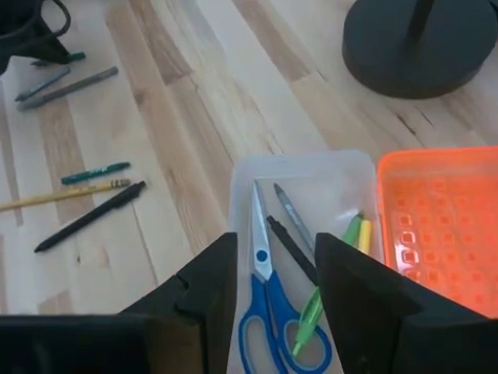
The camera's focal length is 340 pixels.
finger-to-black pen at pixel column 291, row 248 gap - 21 cm
